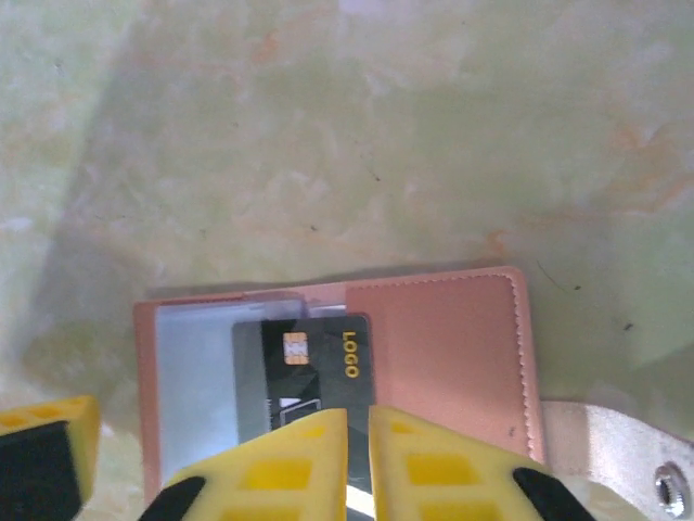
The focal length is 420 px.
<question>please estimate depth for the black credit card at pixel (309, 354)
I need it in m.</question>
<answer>Its depth is about 0.149 m.</answer>
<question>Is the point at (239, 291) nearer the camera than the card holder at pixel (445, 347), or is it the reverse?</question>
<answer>The card holder at pixel (445, 347), it seems.</answer>
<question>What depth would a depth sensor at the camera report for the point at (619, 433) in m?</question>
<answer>Roughly 0.120 m.</answer>
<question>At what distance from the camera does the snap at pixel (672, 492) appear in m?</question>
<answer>Around 0.114 m.</answer>
